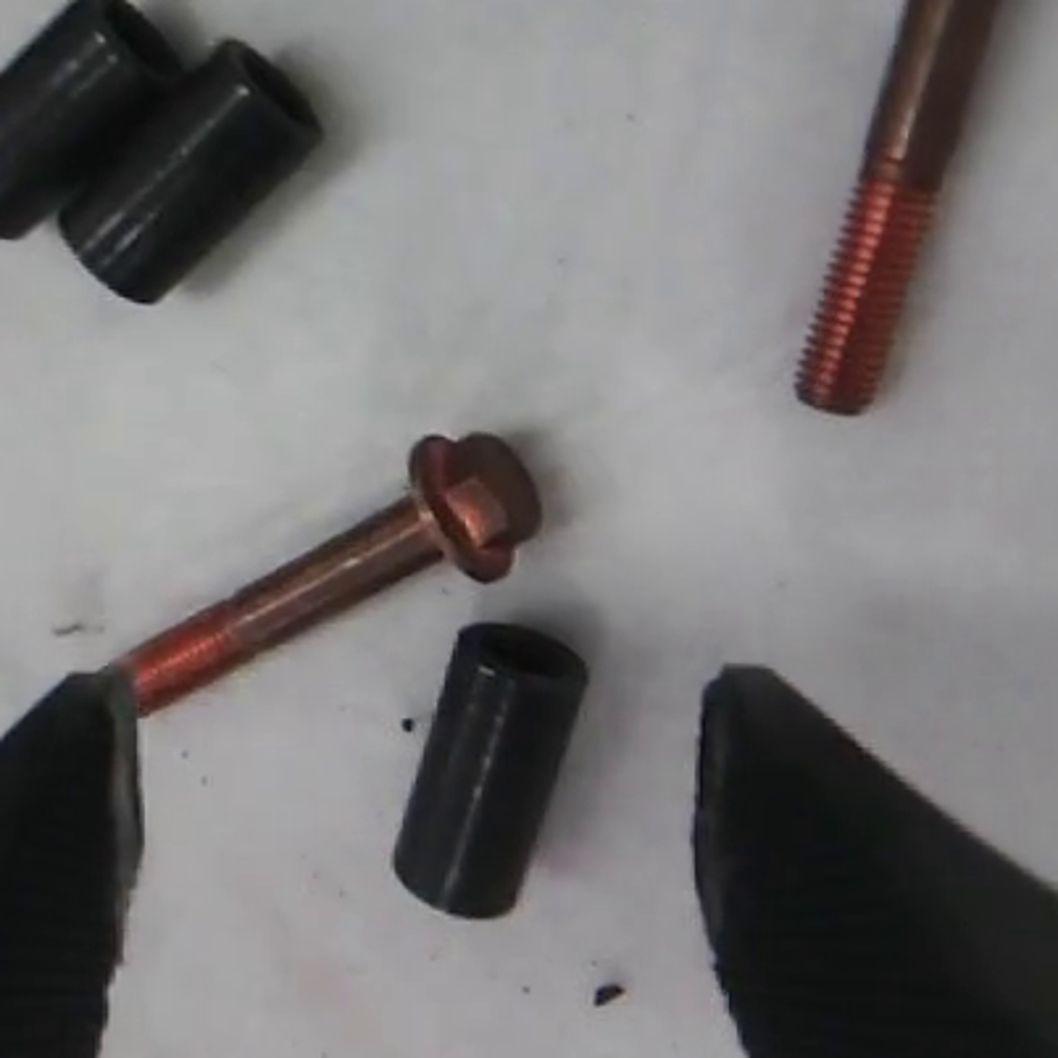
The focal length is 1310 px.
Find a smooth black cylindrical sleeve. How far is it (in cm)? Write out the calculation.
Location: (517, 682)
Endpoints: (444, 912), (531, 633)
Apparent size = sqrt((531 - 444)**2 + (912 - 633)**2) = 292 px
Real size ~ 3.6 cm
Depth = focal length * real size / apparent size = 1310 * 3.6 / 292 = 16.2 cm
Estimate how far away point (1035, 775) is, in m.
0.16
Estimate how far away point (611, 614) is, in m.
0.17
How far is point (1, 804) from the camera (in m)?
0.09
